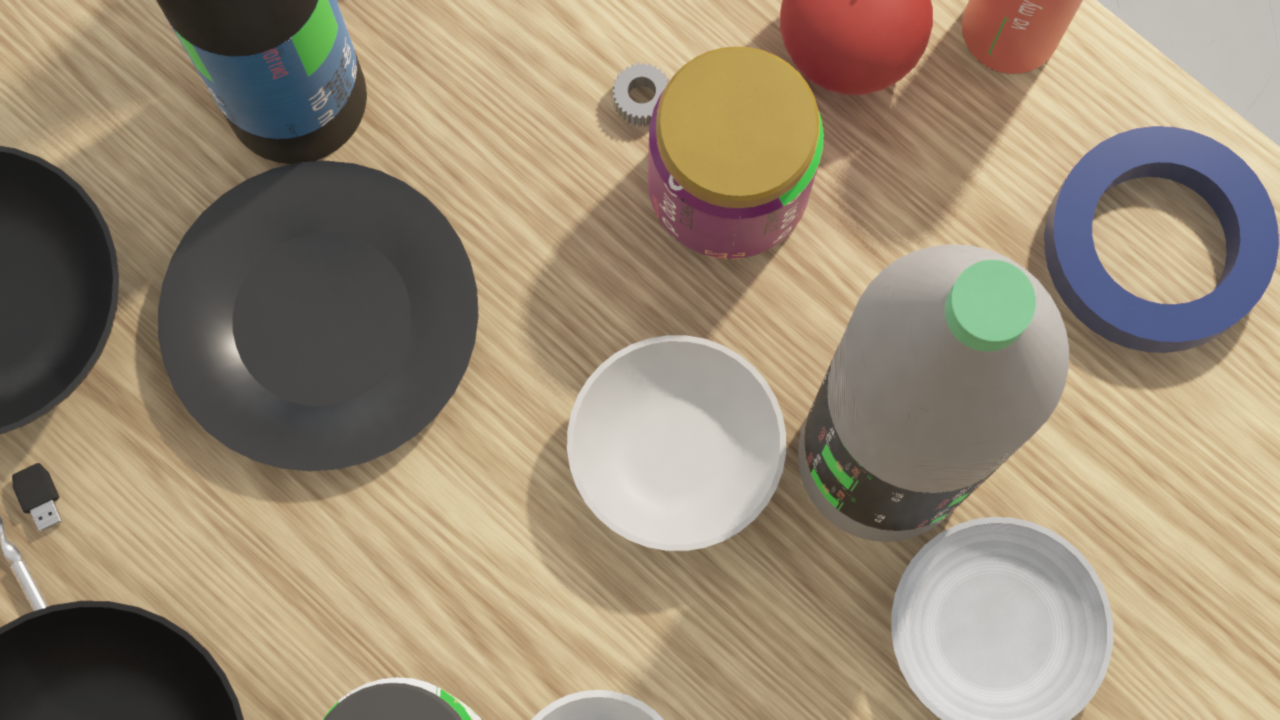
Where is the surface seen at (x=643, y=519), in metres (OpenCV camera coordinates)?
(0.002, 0.080, 0.968)

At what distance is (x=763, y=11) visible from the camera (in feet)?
3.422

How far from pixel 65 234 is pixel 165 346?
0.082 m

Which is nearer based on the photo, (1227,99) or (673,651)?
(673,651)

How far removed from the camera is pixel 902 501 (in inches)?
33.66

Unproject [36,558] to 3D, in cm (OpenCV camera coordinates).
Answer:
(-30.5, 10.0, 97.5)

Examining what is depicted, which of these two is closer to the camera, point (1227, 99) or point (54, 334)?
point (54, 334)

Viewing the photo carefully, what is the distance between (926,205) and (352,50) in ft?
1.014

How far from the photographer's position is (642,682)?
0.961 metres

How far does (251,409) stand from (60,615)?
13.8 centimetres

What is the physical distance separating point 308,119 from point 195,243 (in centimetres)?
9.2

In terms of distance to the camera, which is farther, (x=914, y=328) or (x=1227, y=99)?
(x=1227, y=99)

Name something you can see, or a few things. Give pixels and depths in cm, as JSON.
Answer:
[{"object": "bottle", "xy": [931, 390], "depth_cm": 72.6}]

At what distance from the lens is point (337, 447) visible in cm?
97.5

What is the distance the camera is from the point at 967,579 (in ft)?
3.180

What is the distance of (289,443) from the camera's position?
3.200 feet

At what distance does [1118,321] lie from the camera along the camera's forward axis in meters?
0.979

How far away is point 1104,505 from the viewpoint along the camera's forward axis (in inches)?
38.67
